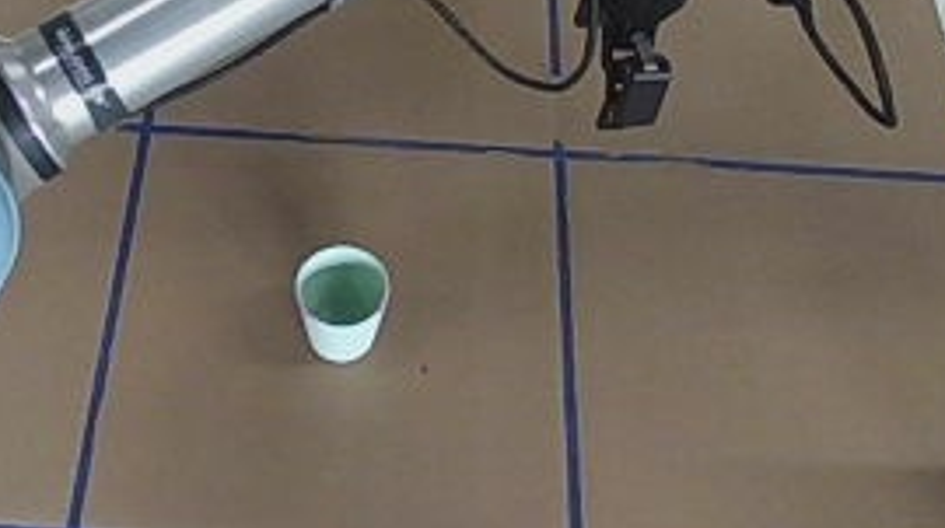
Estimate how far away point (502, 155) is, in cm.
123.3
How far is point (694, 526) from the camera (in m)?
1.03
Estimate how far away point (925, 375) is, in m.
1.10
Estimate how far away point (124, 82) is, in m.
0.78
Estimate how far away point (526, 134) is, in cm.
125.4
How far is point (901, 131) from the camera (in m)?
1.25
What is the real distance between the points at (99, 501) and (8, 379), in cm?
13.9
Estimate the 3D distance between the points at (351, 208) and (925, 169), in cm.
54.7
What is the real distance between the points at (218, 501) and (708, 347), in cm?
44.0
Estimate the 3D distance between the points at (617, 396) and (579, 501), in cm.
10.2
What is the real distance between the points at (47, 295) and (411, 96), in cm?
40.0
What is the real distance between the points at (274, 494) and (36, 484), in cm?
19.3
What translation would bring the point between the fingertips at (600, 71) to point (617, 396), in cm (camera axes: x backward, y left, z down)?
-13.2, -4.4, 26.4
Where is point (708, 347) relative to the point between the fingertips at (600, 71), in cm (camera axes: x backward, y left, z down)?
-15.9, -12.9, 22.6
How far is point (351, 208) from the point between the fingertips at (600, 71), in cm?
31.6
